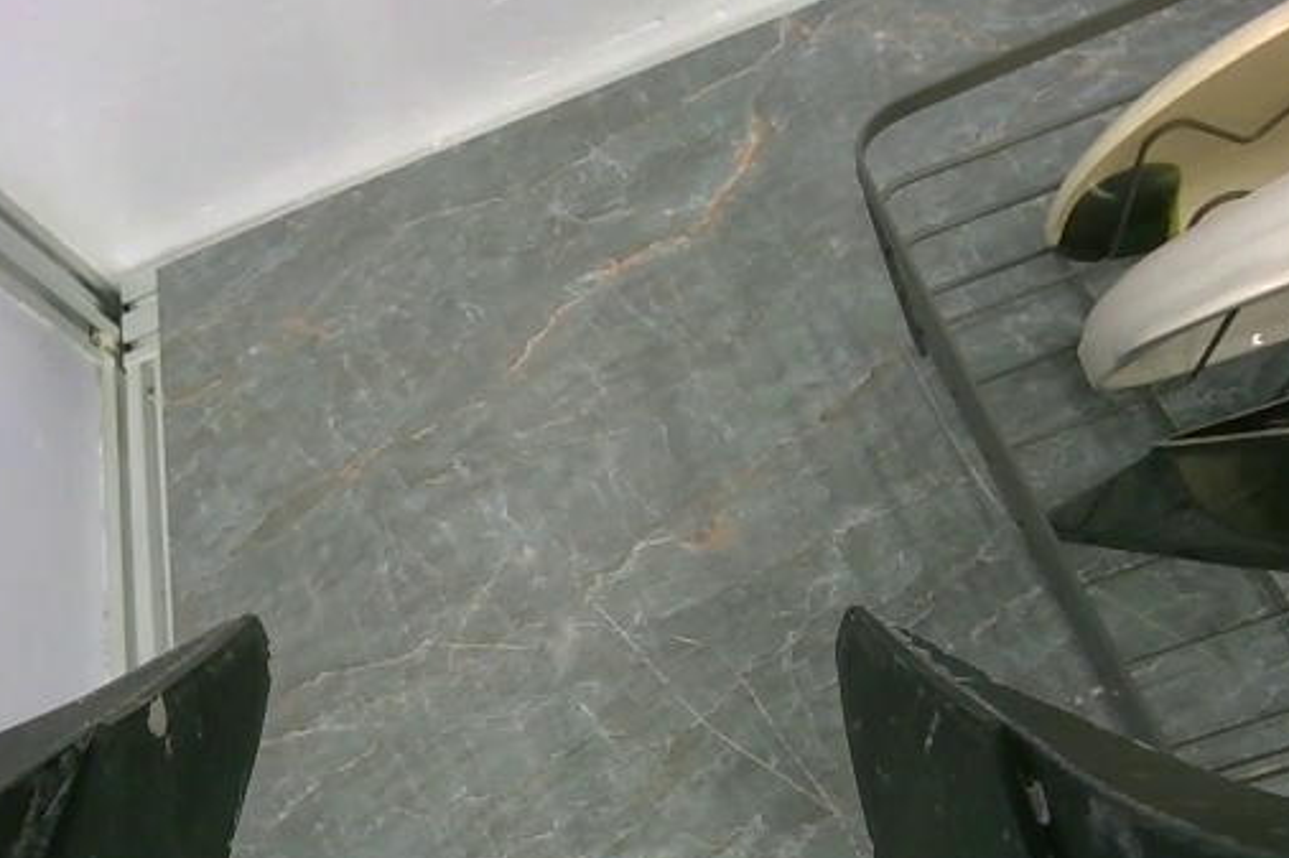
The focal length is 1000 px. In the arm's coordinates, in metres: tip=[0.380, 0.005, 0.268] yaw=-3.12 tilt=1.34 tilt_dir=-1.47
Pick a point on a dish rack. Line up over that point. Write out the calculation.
Dish rack: pixel (1229, 668)
Spot straight below the gripper: (773, 844)
Offset right in the picture ≈ 0.163 m
Offset up in the picture ≈ 0.051 m
Picture right, in the arm's axes = (cos(yaw), sin(yaw)) = (cos(-3.12), sin(-3.12)) = (-1.000, -0.022)
Picture up, in the arm's axes = (-sin(yaw), cos(yaw)) = (0.022, -1.000)
Move = offset right · picture right + offset up · picture up = 0.163 · (-1.000, -0.022) + 0.051 · (0.022, -1.000) = (-0.162, -0.055) m
Target = tip + move = (0.380, 0.005) + (-0.162, -0.055) = (0.218, -0.050) m
Length of the move = √((-0.162)² + (-0.055)²) = 0.171 m
Already lined up (within 0.02 m)? 0.171 ≥ 0.02, so no
